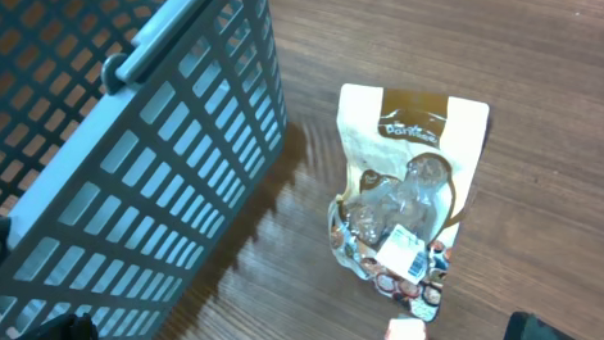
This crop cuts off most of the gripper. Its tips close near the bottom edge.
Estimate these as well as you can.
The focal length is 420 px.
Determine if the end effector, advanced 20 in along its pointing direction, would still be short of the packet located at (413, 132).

no

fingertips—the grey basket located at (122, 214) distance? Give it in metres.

Right now, the grey basket located at (122, 214) is 0.202 m from the gripper tips.

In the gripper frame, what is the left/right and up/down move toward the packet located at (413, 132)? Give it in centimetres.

The sideways and vertical offset from the gripper's axis to the packet located at (413, 132) is 12.0 cm to the right and 6.2 cm down.

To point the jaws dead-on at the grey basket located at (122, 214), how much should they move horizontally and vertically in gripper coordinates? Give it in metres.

To line the gripper up with the grey basket located at (122, 214) in its own frame, it should move 0.110 m to the left and 0.059 m down.

